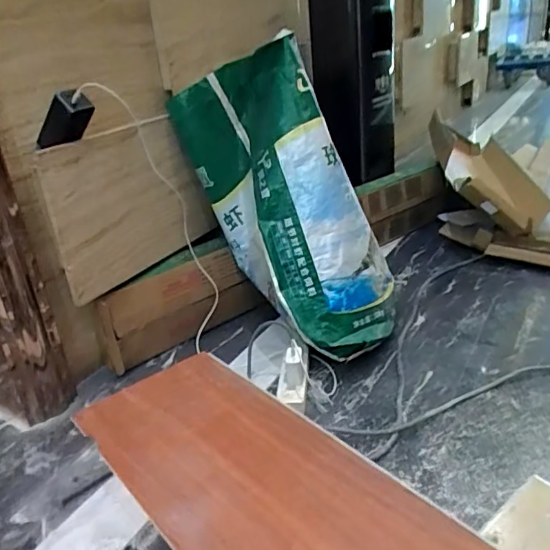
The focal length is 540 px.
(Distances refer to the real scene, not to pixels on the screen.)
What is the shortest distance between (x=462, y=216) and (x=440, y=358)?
1.906ft

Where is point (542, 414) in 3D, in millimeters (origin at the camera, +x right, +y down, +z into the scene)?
(454, 237, 916)

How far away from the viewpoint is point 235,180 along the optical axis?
3.878 ft

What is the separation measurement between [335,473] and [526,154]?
1.854 m

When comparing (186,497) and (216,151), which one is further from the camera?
(216,151)

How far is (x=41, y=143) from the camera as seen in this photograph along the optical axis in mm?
953

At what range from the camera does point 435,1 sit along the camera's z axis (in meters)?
2.320

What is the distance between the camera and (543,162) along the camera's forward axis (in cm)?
196.7

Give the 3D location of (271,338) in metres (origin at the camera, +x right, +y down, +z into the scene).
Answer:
(-0.007, 0.140, 1.179)

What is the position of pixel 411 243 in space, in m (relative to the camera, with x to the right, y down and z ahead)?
(0.397, -0.092, 1.572)

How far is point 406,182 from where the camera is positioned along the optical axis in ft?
5.010

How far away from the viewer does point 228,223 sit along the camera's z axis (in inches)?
46.97

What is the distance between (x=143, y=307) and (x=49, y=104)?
0.441m

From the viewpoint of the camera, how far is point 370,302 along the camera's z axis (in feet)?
3.630

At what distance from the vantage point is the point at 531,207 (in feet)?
4.461

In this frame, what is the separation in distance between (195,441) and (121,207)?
24.69 inches

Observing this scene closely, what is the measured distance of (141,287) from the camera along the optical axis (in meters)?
1.138

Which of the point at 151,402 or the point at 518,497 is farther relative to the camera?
the point at 151,402

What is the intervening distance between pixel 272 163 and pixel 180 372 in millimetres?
521

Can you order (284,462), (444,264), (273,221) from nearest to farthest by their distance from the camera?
(284,462), (273,221), (444,264)

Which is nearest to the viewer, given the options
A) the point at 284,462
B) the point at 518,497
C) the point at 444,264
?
the point at 518,497

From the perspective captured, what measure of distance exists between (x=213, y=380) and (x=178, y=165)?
0.598 m

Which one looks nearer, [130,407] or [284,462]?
[284,462]
